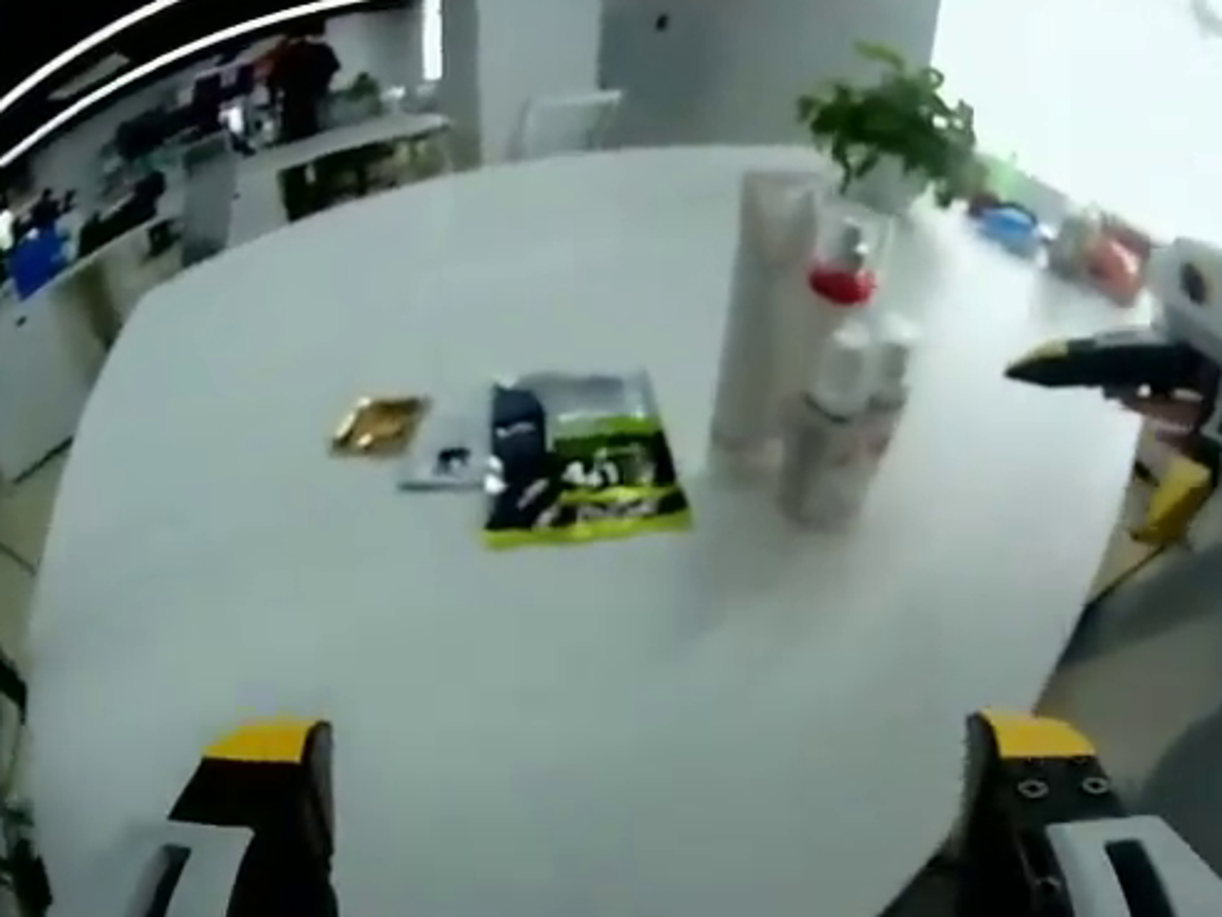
**Question:** Wiping the photo from its left edge toward its right edge, which gets reached sooner, the potted plant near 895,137 or the green packet near 579,456?
**Answer:** The green packet.

**Question:** In image pixel coordinates, with x growing rightward, does the potted plant have a smaller x value than the green packet near 579,456?
**Answer:** No.

**Question:** Cropping away the lower part of the picture bit by bit, which of the potted plant or the green packet near 579,456 is the last to remain?
**Answer:** The potted plant.

